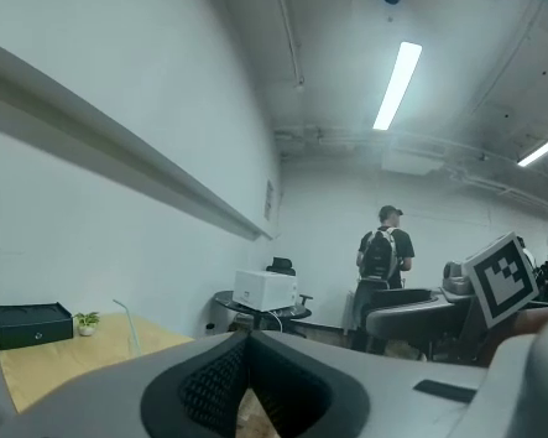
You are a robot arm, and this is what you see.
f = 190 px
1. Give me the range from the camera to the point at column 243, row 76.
about 1.534 metres
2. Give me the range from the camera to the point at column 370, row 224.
about 3.053 metres
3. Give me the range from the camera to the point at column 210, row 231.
about 1.444 metres
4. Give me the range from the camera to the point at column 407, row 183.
about 3.096 metres
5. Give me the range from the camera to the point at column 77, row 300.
about 0.426 metres
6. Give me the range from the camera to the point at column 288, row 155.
about 3.456 metres
